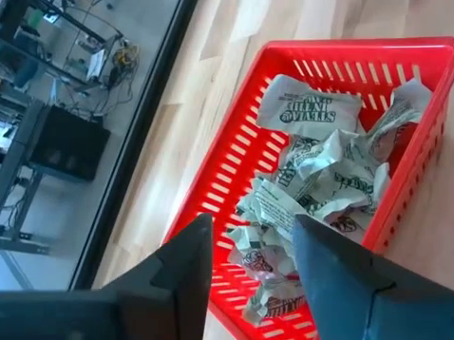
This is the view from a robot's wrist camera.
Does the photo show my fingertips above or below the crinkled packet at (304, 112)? below
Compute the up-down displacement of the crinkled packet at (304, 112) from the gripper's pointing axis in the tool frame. 27 millimeters up
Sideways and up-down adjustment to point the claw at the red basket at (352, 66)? 56 millimeters to the right, then 53 millimeters up
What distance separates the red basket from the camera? 160 millimeters
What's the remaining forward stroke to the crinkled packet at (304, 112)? 91 millimeters
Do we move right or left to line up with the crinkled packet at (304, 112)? right
